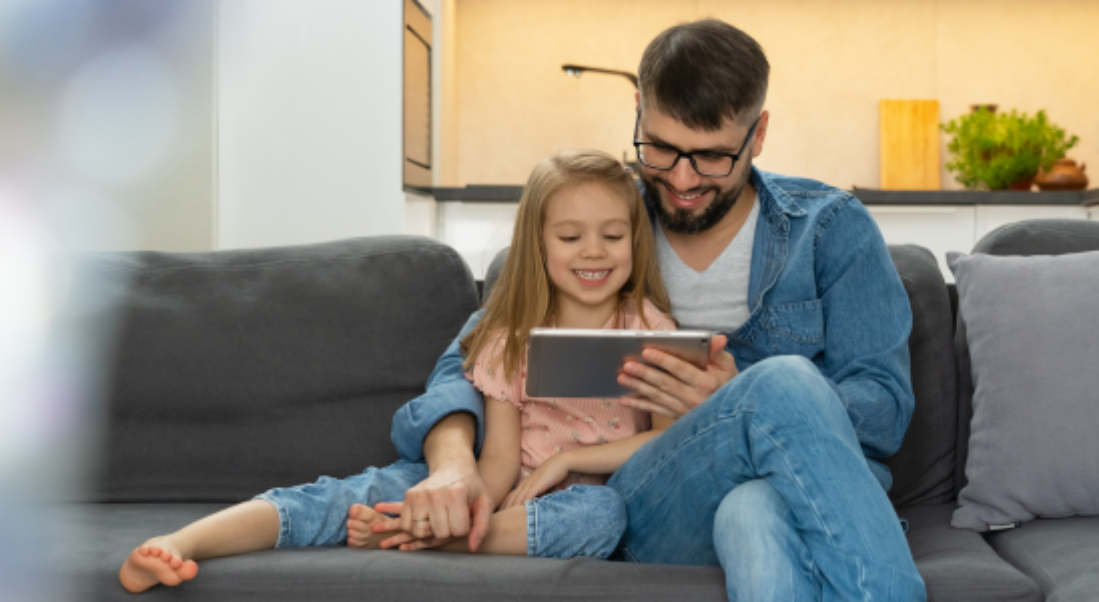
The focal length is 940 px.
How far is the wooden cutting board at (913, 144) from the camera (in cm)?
415.6
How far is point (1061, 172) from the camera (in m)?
3.314
